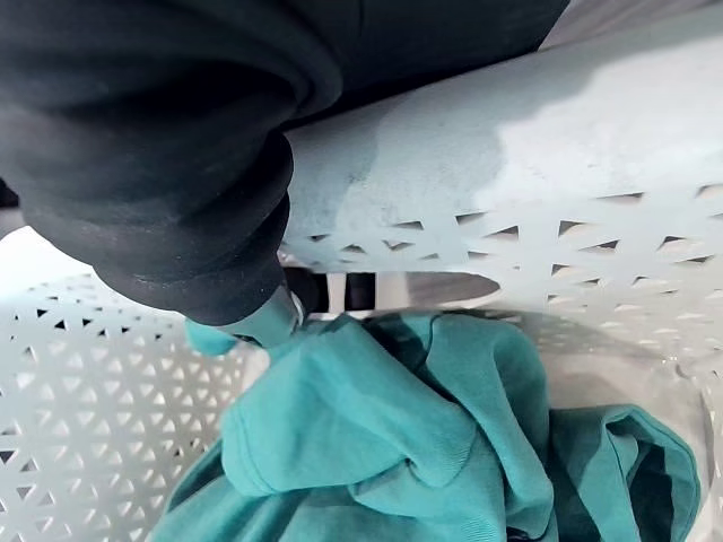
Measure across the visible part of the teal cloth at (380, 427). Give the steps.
Actual size ≈ 19.4 cm
Endpoints: (223, 427), (664, 427)
Size in pixels = 664 - 223 = 441 px
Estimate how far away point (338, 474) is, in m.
0.115
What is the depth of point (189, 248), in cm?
6.2
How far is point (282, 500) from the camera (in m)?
0.125
